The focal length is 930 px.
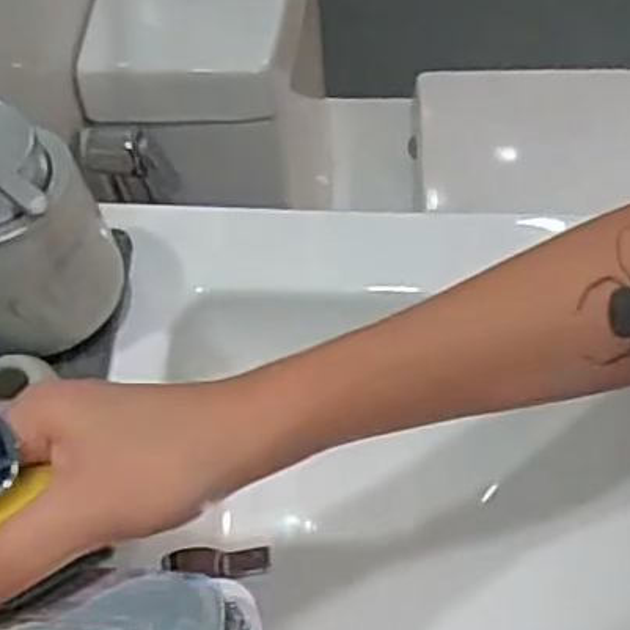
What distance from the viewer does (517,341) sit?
0.35 metres

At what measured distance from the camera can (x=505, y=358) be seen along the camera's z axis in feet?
1.14

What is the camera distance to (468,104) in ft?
4.01

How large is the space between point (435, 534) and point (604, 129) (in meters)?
0.83

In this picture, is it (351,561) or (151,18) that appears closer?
(351,561)

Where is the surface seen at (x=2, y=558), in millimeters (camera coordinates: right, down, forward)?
(-100, 78, 313)

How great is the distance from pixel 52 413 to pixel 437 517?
27.8cm

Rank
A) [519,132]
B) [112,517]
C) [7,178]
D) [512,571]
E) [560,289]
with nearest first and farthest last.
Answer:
[112,517] → [560,289] → [7,178] → [512,571] → [519,132]

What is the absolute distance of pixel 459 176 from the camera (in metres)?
1.27

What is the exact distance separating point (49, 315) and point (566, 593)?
0.31m

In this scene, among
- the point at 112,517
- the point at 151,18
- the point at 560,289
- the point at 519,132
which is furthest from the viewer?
the point at 519,132

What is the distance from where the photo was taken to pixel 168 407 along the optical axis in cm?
33.4

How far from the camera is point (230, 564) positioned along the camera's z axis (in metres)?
0.37

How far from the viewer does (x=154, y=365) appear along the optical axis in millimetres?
540

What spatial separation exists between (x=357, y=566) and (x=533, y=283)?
0.826ft

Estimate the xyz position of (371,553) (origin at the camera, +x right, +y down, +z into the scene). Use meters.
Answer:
(0.033, 0.138, 0.546)

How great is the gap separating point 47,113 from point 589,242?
533mm

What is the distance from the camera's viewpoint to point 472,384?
0.35m

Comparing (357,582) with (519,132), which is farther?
(519,132)

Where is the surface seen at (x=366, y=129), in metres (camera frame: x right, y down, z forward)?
(0.072, -0.256, 1.278)

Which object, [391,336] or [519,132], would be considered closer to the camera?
[391,336]

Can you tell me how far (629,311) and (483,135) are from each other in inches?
36.54

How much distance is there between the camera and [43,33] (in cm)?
78.0
